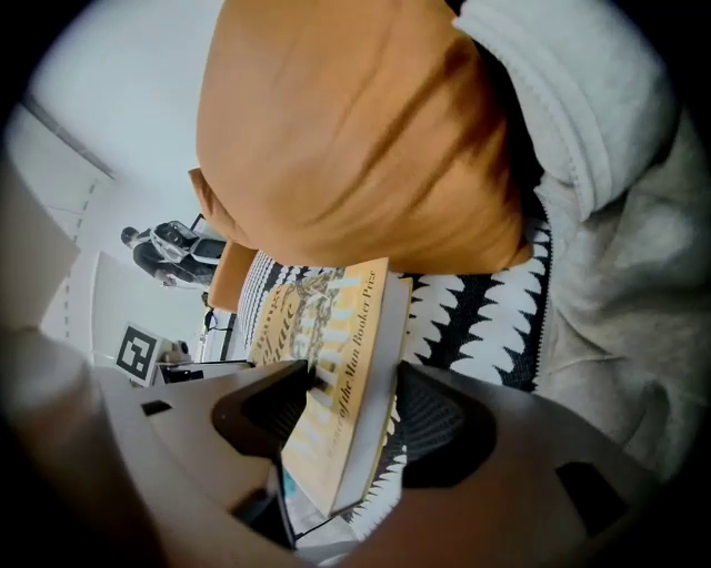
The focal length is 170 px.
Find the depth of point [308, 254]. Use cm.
24.3
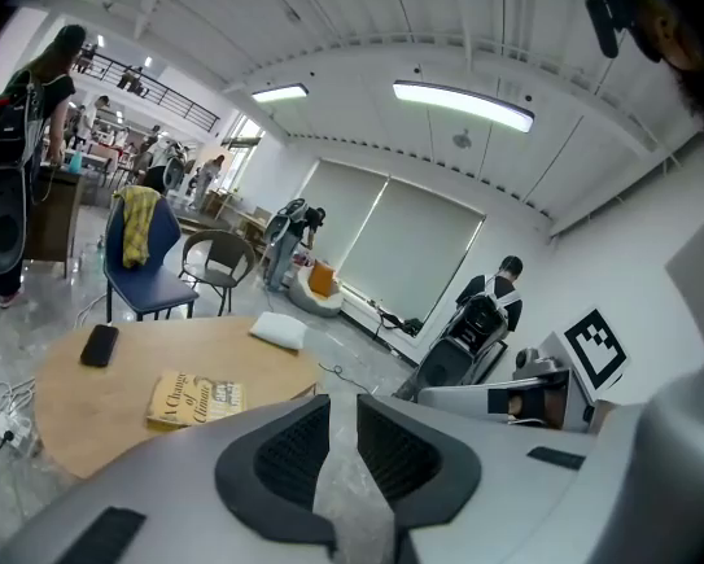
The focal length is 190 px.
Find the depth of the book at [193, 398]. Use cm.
34.4
